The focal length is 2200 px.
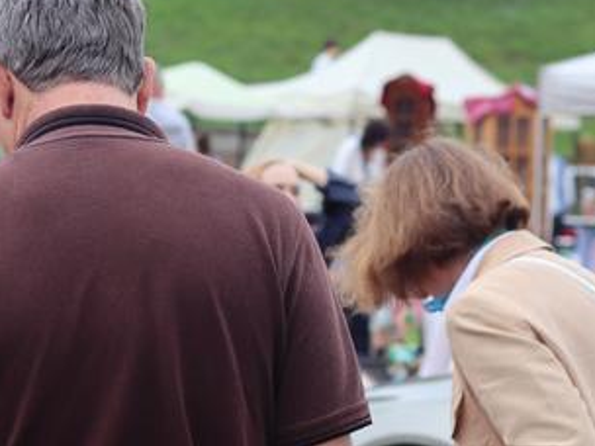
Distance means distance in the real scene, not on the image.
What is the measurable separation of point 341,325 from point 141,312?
339mm

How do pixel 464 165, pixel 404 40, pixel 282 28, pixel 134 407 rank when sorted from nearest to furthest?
pixel 134 407
pixel 464 165
pixel 404 40
pixel 282 28

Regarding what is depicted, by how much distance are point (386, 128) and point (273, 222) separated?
9.06 meters

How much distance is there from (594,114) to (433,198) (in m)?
13.7

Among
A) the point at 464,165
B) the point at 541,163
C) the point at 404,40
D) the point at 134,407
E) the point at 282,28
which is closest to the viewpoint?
the point at 134,407

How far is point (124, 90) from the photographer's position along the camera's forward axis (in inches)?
121

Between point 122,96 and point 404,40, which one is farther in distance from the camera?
point 404,40

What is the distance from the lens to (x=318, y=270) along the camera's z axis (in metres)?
3.07

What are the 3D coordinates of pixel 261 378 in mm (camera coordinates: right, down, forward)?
(-50, 214, 3016)

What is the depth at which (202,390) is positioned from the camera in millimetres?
2965

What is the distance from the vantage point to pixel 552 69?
17.7 meters

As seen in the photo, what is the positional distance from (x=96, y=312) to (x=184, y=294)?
0.39 feet

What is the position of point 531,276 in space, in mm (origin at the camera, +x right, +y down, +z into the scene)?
(426, 98, 4013)

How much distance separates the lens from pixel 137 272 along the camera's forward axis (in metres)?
2.92

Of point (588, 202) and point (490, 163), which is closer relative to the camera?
point (490, 163)

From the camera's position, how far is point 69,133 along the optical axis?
3.02 metres

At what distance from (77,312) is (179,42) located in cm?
4379

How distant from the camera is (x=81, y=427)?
2.94m

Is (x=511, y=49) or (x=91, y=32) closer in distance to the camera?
(x=91, y=32)

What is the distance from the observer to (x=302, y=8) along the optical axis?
52644 millimetres

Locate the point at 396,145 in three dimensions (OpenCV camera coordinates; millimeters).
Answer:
(461, -361, 10262)

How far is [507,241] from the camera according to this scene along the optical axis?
4156mm

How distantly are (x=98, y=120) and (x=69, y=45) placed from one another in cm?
11
